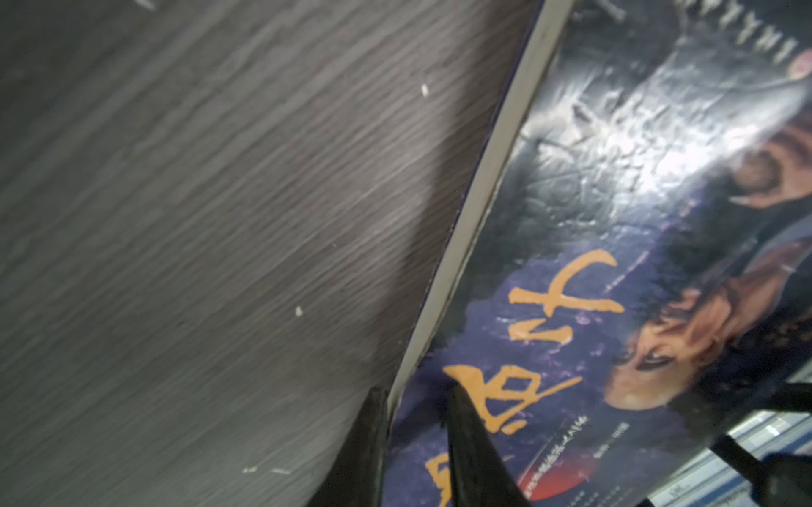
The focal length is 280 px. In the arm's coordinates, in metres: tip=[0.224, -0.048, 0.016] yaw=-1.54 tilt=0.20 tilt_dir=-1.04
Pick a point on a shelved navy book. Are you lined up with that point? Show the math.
Shelved navy book: pixel (624, 323)
Spot straight below the gripper: (413, 406)
Offset right in the image ≈ 0.062 m
Offset up in the image ≈ 0.029 m
Image right, in the arm's axes = (cos(yaw), sin(yaw)) = (cos(-1.54), sin(-1.54)) = (0.031, -1.000)
Image up, in the arm's axes = (-sin(yaw), cos(yaw)) = (1.000, 0.031)
Move = offset right × image right + offset up × image up = 0.062 × (0.031, -1.000) + 0.029 × (1.000, 0.031) = (0.031, -0.061) m
New position = tip + move = (0.224, -0.048) + (0.031, -0.061) = (0.255, -0.109) m
Distance to move = √(0.031² + (-0.061)²) = 0.068 m
Lined up (within 0.02 m)? 0.068 ≥ 0.02, so no
